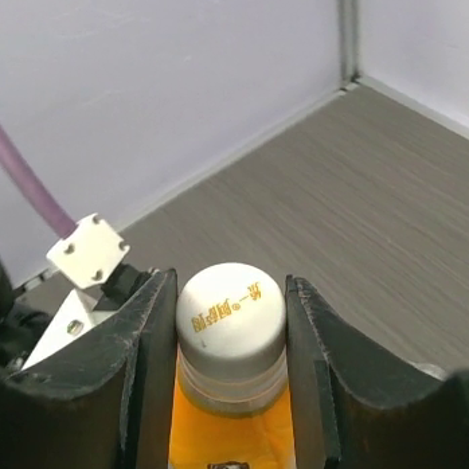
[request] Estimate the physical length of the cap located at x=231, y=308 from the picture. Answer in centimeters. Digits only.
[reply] 4
